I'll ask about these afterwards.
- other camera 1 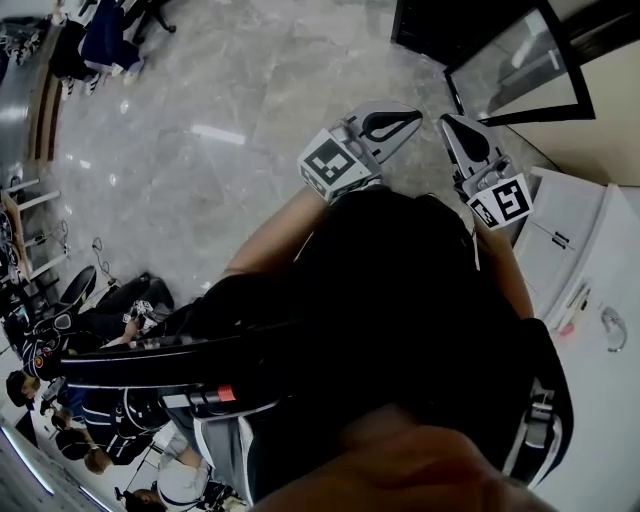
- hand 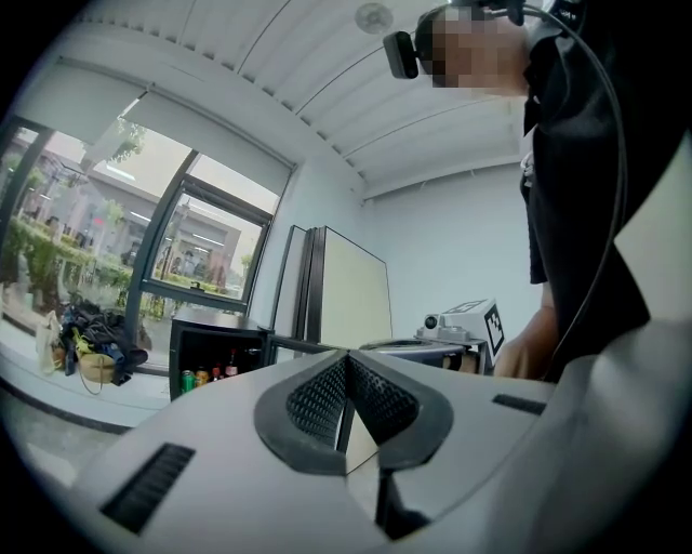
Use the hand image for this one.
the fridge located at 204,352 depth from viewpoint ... 0.57 metres
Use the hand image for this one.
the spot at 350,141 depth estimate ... 1.52 metres
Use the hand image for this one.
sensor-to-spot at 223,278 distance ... 1.19 metres
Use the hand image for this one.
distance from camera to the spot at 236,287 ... 1.27 metres
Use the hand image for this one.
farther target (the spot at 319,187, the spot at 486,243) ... The spot at 319,187
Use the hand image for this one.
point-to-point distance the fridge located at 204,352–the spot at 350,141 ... 2.19 metres
